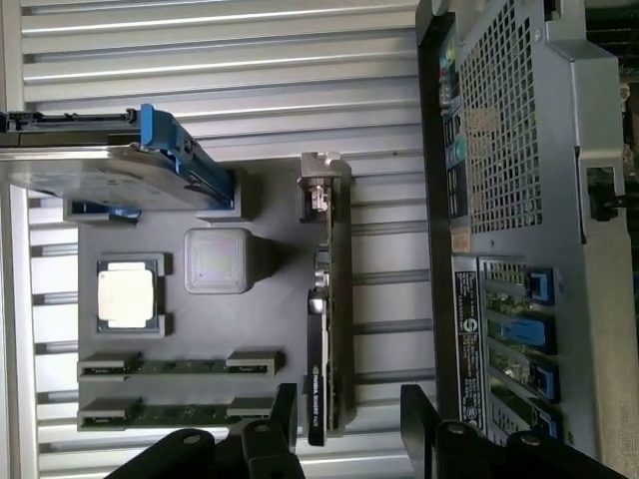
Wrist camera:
Depth to the chip located at (129, 292), please.
291mm, roughly.
Depth to point (107, 206), please.
273mm, roughly.
Depth to point (213, 195), please.
252mm, roughly.
